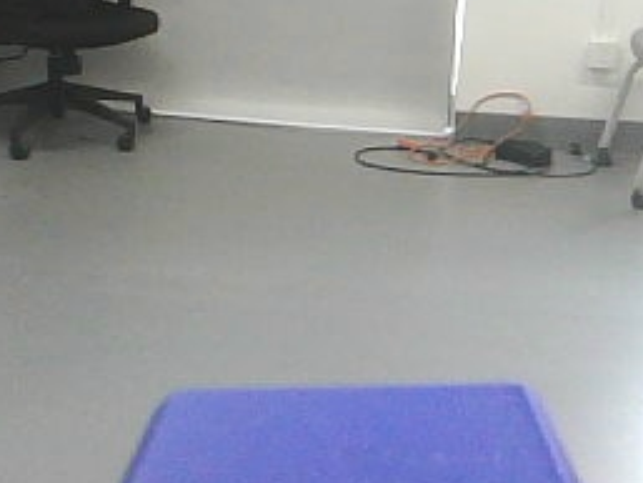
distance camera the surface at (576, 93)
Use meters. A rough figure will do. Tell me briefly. 3.8 m from the camera.
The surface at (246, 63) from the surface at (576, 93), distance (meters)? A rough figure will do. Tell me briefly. Straight line: 1.0 m.
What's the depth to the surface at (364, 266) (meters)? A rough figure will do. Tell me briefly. It's roughly 2.9 m from the lens.
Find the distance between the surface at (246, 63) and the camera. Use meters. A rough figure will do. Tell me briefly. The depth is 4.0 m.
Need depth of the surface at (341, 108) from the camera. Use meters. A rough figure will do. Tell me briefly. 4.0 m or so.
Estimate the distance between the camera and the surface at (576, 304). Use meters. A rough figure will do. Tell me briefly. I'd estimate 2.7 m.
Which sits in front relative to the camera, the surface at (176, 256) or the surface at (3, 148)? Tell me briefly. the surface at (176, 256)
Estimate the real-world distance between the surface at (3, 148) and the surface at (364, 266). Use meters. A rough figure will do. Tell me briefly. I'd say 1.4 m.
